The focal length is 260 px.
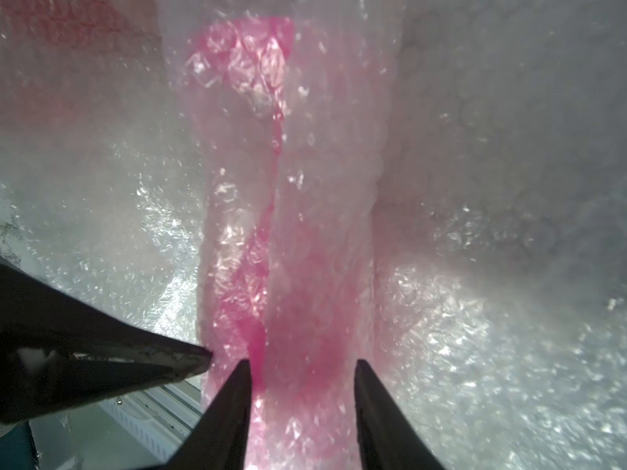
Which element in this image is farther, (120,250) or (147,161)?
(120,250)

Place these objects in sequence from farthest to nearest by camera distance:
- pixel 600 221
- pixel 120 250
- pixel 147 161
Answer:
1. pixel 120 250
2. pixel 147 161
3. pixel 600 221

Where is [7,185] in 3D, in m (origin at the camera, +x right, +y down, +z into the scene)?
(-0.458, -0.068, 0.373)

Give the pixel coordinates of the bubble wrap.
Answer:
(507, 305)

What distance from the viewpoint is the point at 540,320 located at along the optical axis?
0.13 metres

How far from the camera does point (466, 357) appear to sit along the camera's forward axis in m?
0.14

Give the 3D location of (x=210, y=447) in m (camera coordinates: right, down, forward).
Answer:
(-0.024, 0.045, 0.061)

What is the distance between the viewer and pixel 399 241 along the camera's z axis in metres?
0.15

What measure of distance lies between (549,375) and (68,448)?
0.73 meters

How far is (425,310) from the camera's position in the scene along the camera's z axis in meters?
0.15

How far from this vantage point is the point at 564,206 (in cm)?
11.5

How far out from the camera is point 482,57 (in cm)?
11.5

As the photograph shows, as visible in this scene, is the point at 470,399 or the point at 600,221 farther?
the point at 470,399

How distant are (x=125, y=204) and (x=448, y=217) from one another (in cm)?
27.8

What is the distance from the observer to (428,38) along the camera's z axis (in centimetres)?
12.0

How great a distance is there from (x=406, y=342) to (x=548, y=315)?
2.63 inches

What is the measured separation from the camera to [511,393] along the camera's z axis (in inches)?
5.47

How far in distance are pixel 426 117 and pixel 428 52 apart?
2.6 centimetres
